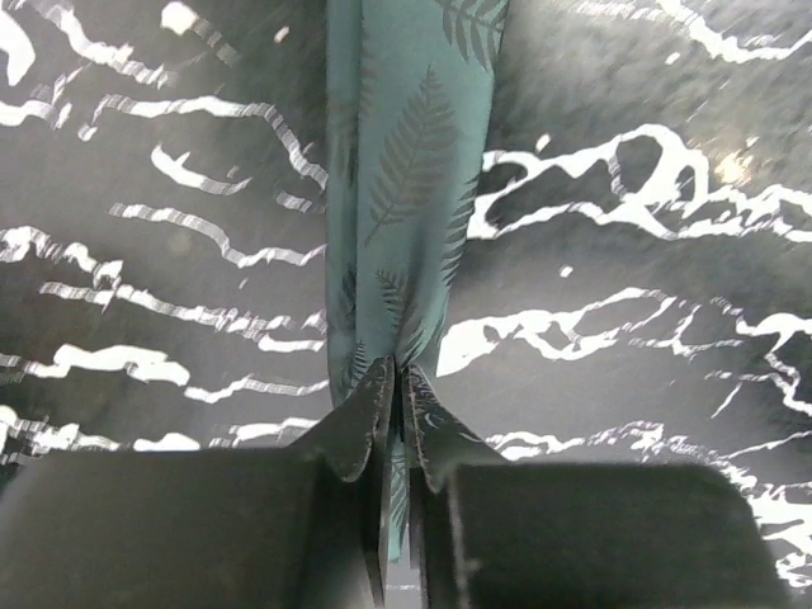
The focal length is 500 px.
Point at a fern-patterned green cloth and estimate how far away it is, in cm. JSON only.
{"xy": [410, 62], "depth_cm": 11.8}
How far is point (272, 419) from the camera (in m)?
0.197
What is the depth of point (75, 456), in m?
0.034
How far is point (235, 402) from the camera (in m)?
0.194
